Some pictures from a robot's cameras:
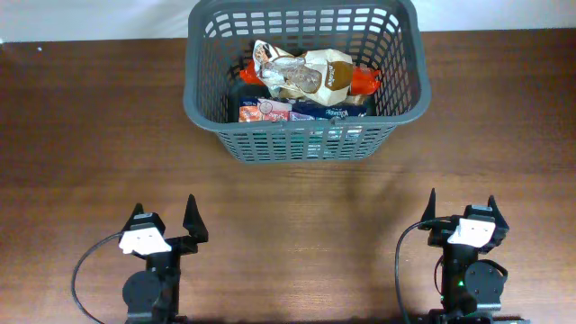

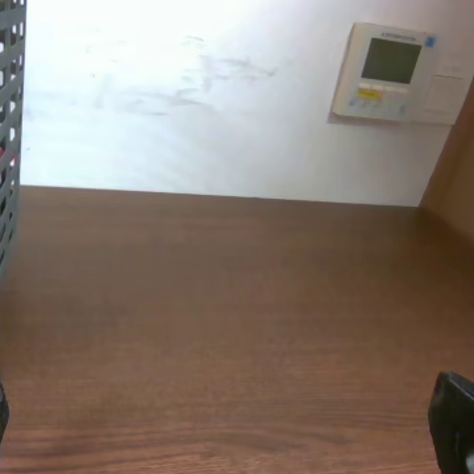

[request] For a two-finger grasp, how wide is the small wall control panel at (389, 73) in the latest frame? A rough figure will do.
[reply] About 126mm, judging by the image.
